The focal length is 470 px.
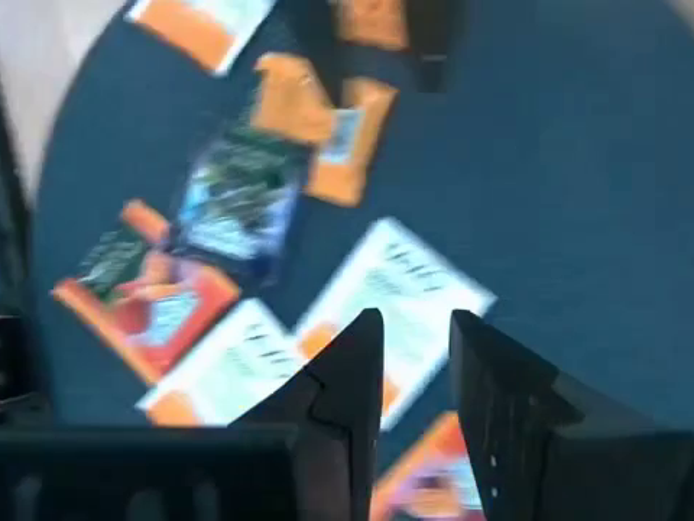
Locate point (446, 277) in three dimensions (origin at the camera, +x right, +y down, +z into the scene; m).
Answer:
(0.049, 0.008, 0.226)

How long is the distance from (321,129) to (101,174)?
0.124 meters

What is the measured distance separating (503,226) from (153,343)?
7.37 inches

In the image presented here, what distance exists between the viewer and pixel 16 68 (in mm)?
283

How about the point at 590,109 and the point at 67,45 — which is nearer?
the point at 590,109

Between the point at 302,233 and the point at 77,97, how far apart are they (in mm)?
154

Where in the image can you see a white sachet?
(392, 313)

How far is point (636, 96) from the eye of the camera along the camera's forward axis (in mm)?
222

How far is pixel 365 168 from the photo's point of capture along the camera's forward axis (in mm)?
239

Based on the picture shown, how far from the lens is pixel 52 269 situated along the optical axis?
0.261m

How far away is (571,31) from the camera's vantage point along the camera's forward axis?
0.752ft

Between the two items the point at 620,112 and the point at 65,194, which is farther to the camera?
the point at 65,194

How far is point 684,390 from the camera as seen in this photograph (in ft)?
0.683

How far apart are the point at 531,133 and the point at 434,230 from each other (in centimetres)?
6.9

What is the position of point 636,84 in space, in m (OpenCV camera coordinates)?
(0.146, -0.088, 0.223)

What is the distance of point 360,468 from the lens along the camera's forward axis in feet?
0.221

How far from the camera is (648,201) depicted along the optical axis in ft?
0.716
